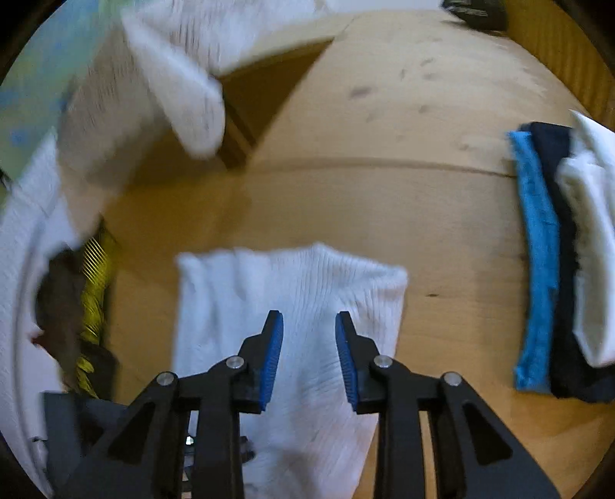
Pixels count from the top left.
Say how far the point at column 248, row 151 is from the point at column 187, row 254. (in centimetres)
18.6
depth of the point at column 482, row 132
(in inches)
8.3
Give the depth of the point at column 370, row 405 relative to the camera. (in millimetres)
65
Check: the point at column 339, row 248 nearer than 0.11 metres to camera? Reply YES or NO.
NO
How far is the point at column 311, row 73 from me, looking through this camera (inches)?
16.8
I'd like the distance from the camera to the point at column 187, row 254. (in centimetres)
28.6
